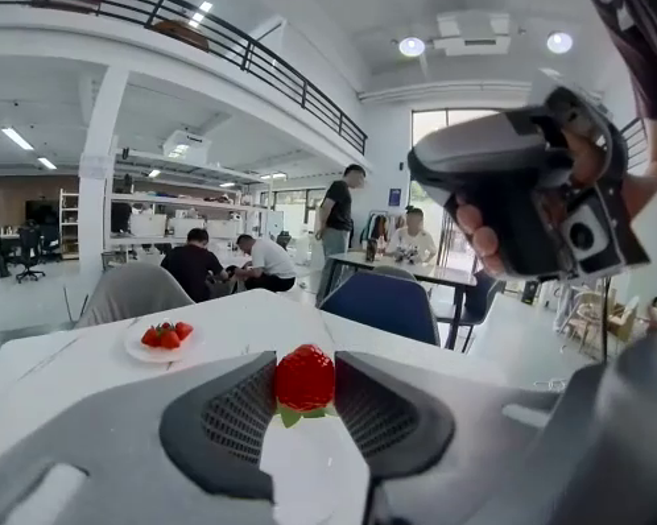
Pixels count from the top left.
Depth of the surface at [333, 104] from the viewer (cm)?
356.8
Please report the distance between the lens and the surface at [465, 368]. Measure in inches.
13.0
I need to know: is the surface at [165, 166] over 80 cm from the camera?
Yes
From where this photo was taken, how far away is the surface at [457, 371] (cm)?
32.4
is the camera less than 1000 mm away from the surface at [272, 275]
No
